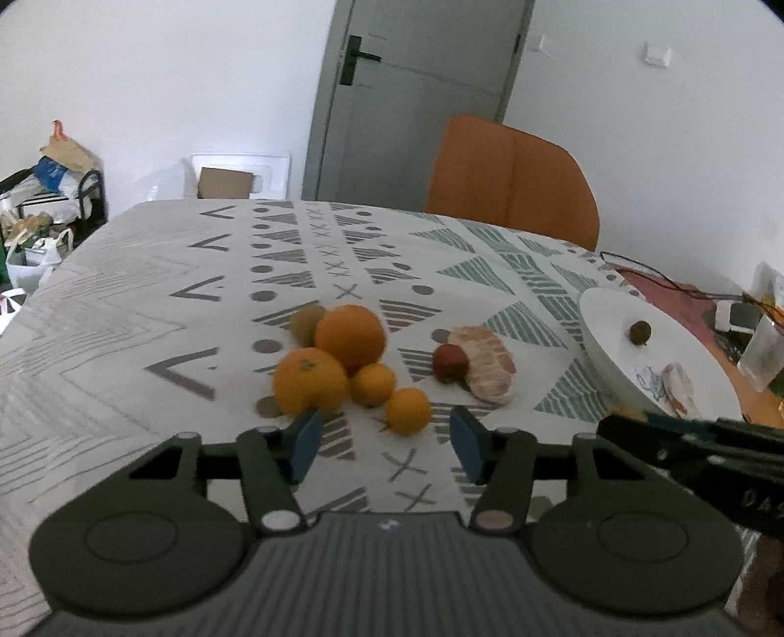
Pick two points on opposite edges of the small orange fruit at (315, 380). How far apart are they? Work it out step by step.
True size ~ 3.8 cm
Edges: (272, 383), (347, 379)
Apparent size = sqrt((347 - 272)**2 + (383 - 379)**2) = 75 px
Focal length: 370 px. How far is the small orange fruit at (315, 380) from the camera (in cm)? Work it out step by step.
Distance = focal length * true size / apparent size = 370 * 3.8 / 75 = 18.7 cm
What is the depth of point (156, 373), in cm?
17.9
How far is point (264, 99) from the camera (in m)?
1.247
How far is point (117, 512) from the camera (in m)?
0.050
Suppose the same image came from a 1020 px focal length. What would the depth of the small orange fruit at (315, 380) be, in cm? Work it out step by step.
Distance = focal length * true size / apparent size = 1020 * 3.8 / 75 = 51.7 cm
